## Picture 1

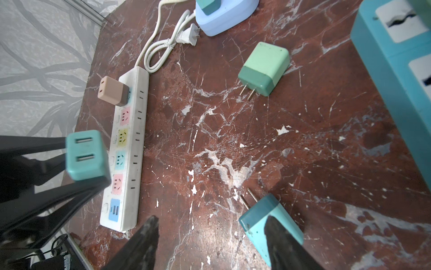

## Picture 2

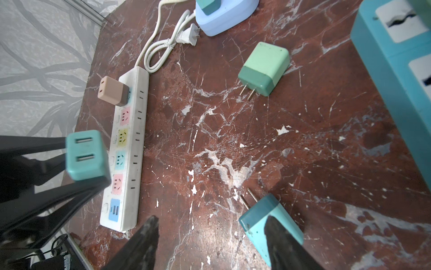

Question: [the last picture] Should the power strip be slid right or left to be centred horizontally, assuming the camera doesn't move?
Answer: right

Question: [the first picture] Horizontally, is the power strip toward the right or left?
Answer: left

